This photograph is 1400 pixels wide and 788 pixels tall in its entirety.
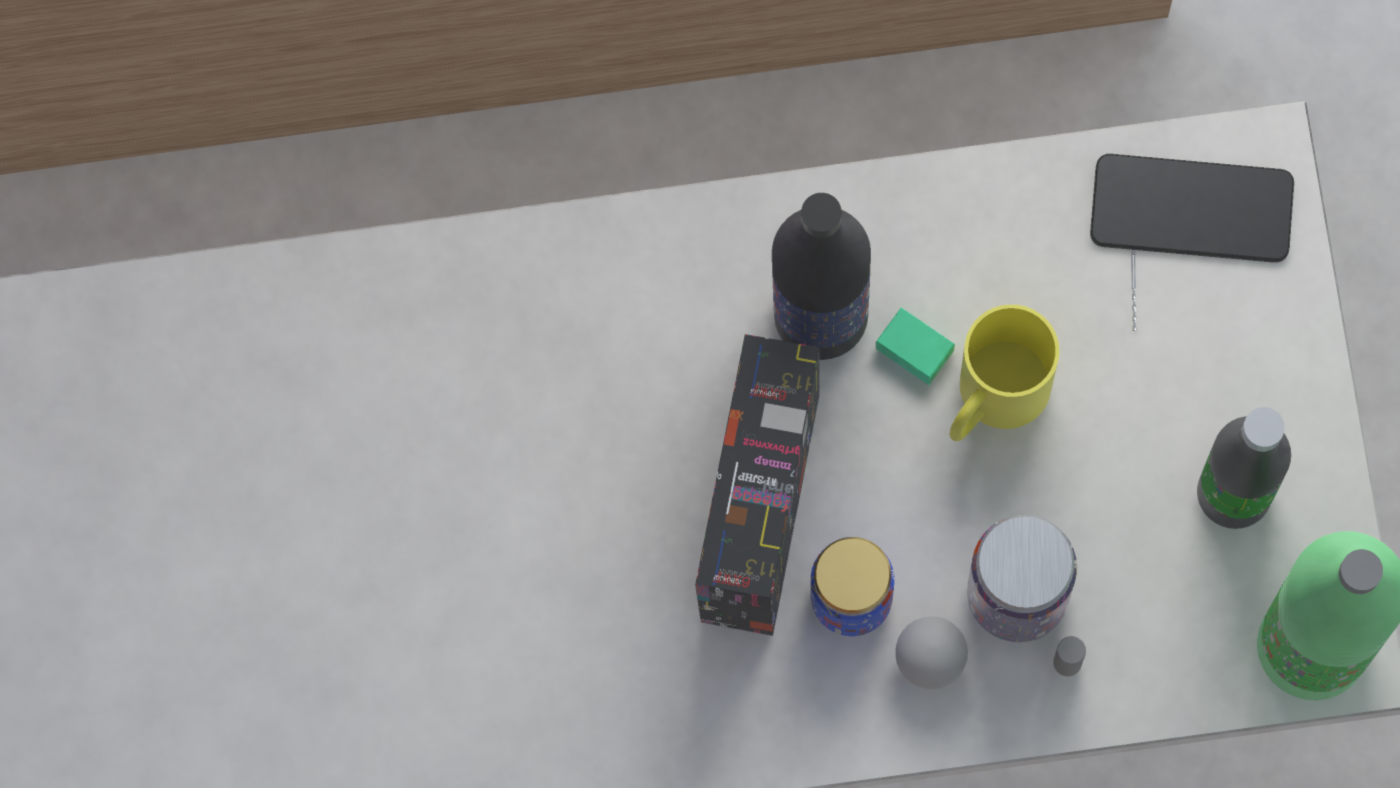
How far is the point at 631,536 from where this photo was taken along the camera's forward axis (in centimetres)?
338.1

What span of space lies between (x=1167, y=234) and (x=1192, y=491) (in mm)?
210

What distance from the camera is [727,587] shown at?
10.521 feet

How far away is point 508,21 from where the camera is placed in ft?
13.406

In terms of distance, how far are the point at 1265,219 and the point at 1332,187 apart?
35.61 inches

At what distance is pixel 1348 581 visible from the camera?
3.042 meters

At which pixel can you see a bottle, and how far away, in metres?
(821, 277), 3.206 metres

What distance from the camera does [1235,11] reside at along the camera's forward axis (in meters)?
4.347

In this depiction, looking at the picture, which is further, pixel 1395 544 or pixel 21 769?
pixel 1395 544

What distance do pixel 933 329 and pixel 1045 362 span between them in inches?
3.66

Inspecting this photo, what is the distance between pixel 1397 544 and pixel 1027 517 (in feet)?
3.499

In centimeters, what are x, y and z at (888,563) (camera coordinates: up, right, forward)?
(-13.1, 14.5, 327.6)

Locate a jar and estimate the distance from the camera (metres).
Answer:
[1021,578], 3.235 metres

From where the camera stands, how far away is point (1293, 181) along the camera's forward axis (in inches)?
134.90

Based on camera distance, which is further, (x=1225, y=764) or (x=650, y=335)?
(x=1225, y=764)

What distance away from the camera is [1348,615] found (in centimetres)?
308.1

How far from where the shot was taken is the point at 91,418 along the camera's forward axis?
11.206ft

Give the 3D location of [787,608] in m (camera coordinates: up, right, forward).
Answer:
(-0.170, 0.069, 3.364)
